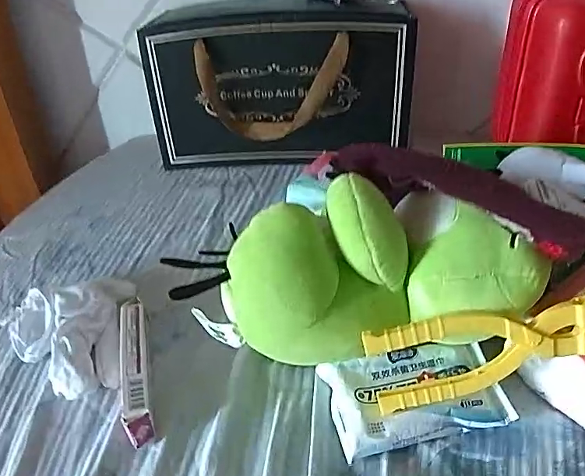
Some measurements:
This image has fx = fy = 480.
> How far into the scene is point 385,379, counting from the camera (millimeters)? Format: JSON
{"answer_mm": 288}
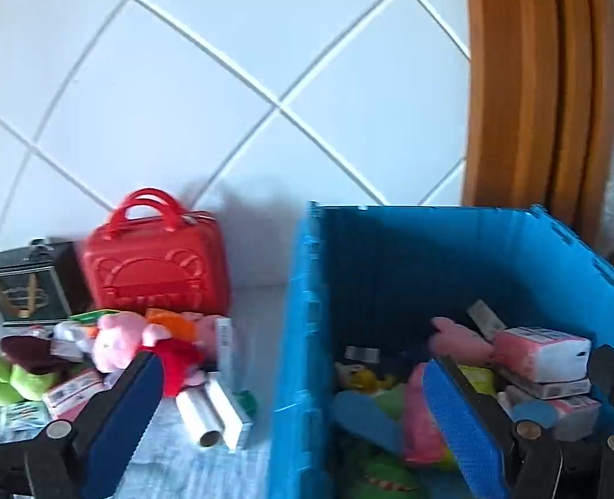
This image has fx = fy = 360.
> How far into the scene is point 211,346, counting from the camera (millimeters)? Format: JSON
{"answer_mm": 583}
